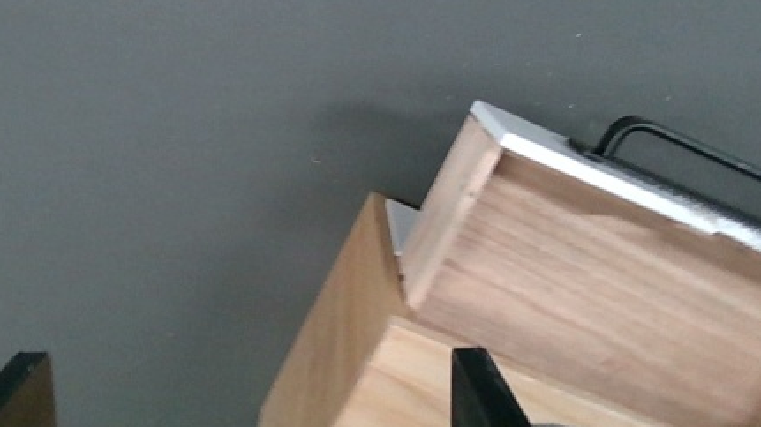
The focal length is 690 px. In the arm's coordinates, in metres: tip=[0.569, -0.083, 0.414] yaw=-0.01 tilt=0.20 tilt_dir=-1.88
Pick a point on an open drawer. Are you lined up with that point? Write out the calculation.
Open drawer: pixel (629, 288)
Spot straight below the gripper: (314, 73)
Gap right in the image: about 0.224 m
Gap up in the image: about -0.135 m
Image right, in the arm's axes = (cos(yaw), sin(yaw)) = (cos(-0.01), sin(-0.01)) = (1.000, -0.010)
Image up, in the arm's axes = (-sin(yaw), cos(yaw)) = (0.010, 1.000)
Move = gap right * image right + gap up * image up = 0.224 * (1.000, -0.010) + (-0.135) * (0.010, 1.000) = (0.223, -0.137) m
New position = tip + move = (0.569, -0.083) + (0.223, -0.137) = (0.792, -0.220) m
Distance to move = sqrt(0.223^2 + (-0.137)^2) = 0.262 m
Lined up (within 0.02 m)? 0.262 >= 0.02, so no
